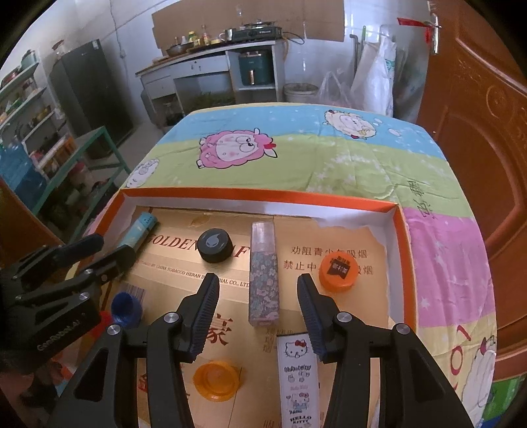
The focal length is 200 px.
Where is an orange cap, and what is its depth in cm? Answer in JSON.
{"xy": [339, 272], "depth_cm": 13.5}
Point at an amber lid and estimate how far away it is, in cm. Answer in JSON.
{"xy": [216, 379], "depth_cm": 10.6}
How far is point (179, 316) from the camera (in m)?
0.076
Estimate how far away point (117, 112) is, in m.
1.767
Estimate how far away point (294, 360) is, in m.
0.105
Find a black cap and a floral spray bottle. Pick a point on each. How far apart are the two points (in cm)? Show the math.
Black cap: at (215, 245), depth ≈ 16.4 cm
Floral spray bottle: at (263, 277), depth ≈ 13.3 cm
Gap in the image plane ≈ 4.3 cm
Depth gap = 16.4 - 13.3 = 3.1 cm
Total distance = √(gap in the image plane² + depth gap²) = √(4.3² + 3.1²) = 5.3 cm
